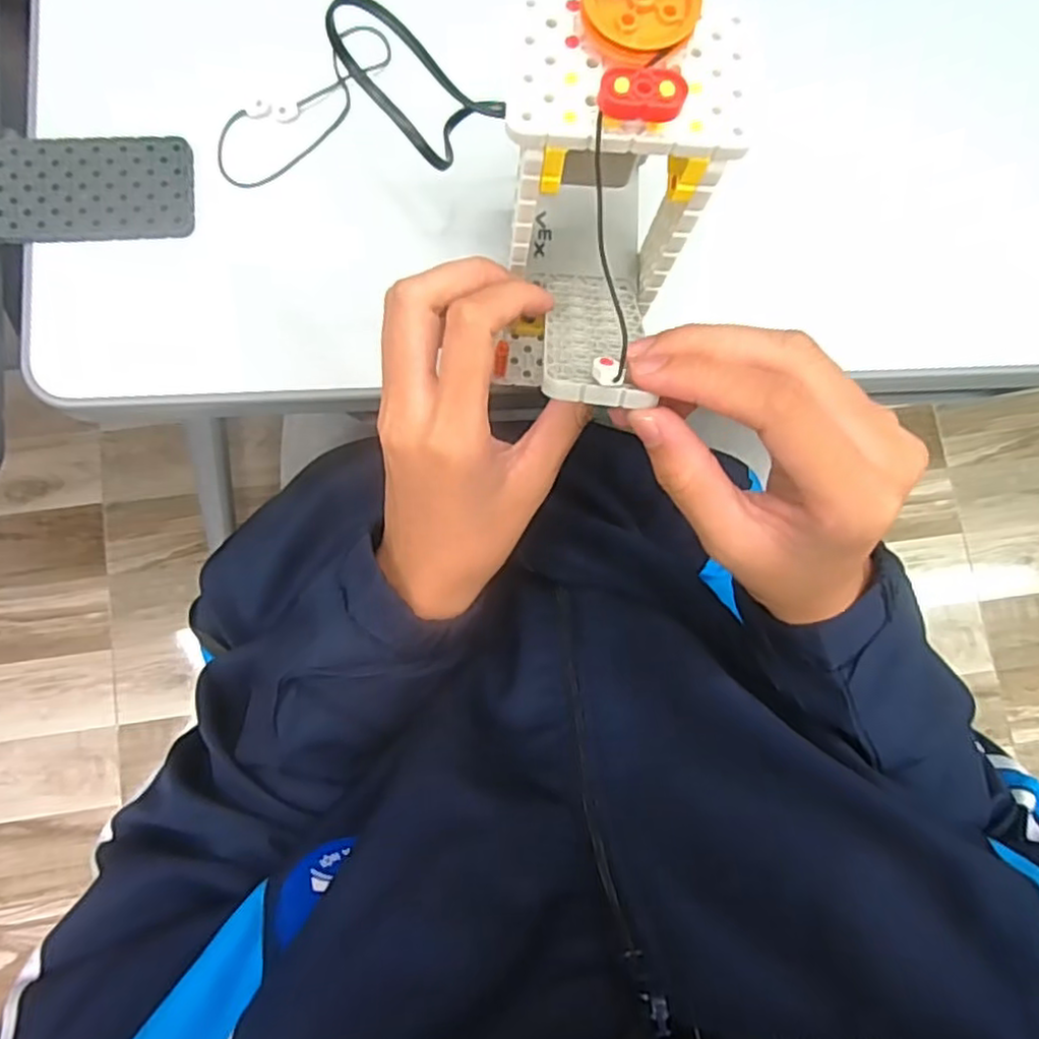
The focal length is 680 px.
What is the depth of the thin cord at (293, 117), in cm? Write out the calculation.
Endpoints: (218, 173), (392, 44)
Real span ≈ 11.0 cm
Span in pixels = √((392 − 218)² + (173 − 44)²) = 217 px
Distance from the camera = focal length × real span / span in pixels = 680 × 11.0 / 217 = 34.5 cm
